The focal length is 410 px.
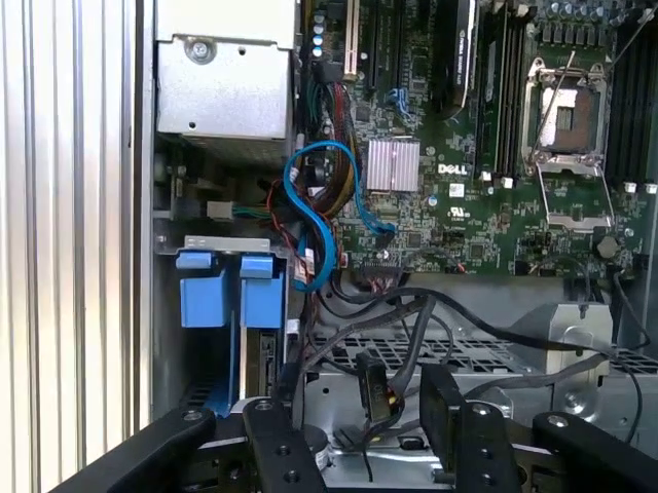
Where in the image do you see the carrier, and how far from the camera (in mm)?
(230, 293), 229 mm

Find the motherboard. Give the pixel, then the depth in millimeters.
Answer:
(463, 195), 356 millimeters

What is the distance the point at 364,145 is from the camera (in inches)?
13.44

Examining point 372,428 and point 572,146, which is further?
point 572,146

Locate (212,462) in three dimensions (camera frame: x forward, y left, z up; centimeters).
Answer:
(9.8, 2.9, -5.2)

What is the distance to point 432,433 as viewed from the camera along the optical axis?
5.04 inches

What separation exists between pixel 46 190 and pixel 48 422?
21.1 centimetres

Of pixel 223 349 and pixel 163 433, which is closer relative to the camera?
pixel 163 433

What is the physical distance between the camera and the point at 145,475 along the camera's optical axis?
8.3cm

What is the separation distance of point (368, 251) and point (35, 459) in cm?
35.9

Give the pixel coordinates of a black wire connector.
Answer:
(375,391)

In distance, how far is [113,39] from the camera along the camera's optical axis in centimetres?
34.3

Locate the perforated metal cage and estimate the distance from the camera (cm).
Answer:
(475, 356), 32.4 cm

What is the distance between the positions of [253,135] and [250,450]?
0.148 meters

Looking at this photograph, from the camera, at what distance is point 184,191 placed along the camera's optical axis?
9.09 inches

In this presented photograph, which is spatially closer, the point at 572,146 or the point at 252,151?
the point at 252,151

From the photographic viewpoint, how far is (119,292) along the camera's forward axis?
0.362 meters

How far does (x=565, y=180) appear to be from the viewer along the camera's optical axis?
0.362 meters

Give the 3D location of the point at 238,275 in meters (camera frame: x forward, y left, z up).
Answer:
(0.235, 0.053, -0.014)

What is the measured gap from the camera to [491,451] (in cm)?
8.8

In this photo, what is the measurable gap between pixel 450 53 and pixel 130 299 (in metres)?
0.332
